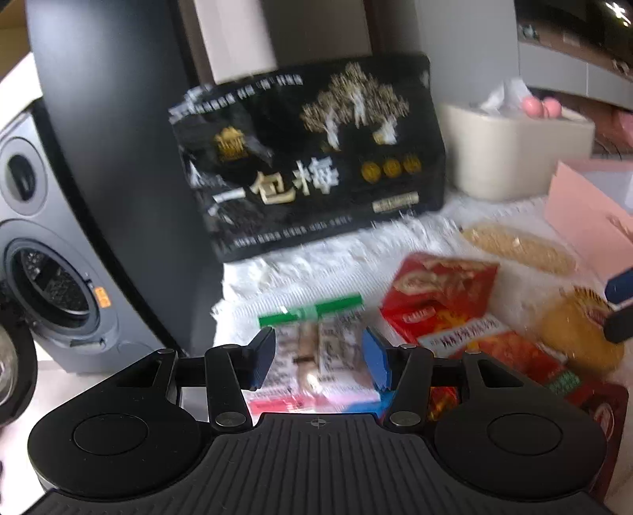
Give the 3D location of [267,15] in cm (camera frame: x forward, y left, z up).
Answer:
(26.7, 6.2, 30.4)

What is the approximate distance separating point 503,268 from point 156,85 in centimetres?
53.1

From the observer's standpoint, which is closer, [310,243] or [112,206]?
[310,243]

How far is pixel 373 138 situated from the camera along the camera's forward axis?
23.7cm

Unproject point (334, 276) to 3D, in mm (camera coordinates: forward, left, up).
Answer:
(231, -14, -12)

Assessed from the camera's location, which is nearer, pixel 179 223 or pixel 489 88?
pixel 179 223

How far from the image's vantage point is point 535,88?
0.798 m

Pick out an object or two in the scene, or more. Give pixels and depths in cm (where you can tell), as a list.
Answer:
- bread (577, 332)
- green top strip (340, 305): 19.5 cm

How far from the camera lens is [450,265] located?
0.195 m

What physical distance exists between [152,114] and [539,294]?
569 mm

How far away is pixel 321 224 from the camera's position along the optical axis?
25.9cm

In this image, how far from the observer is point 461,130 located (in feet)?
0.823

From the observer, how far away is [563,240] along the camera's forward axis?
0.210 metres

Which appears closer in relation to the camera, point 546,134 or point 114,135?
point 546,134

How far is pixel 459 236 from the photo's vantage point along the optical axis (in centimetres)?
23.5

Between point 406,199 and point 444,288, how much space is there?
0.366 feet

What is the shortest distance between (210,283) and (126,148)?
0.354m

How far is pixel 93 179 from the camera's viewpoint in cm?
44.4
